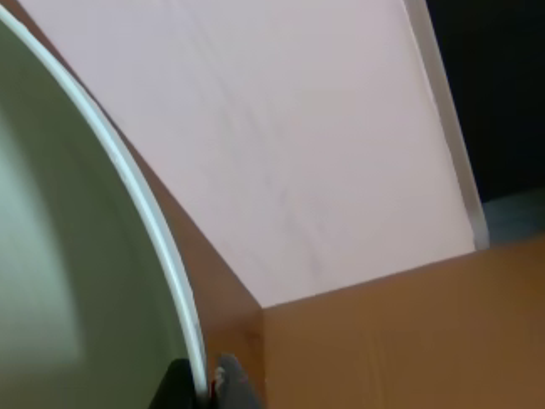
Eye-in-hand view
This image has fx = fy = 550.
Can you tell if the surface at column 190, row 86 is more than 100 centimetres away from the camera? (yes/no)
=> No
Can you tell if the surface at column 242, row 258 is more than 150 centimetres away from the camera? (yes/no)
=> No
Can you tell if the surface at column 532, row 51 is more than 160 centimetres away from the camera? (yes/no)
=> No
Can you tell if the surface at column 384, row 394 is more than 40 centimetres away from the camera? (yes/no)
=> Yes
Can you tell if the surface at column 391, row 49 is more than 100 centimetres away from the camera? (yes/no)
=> No
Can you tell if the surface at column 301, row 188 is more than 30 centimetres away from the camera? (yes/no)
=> Yes
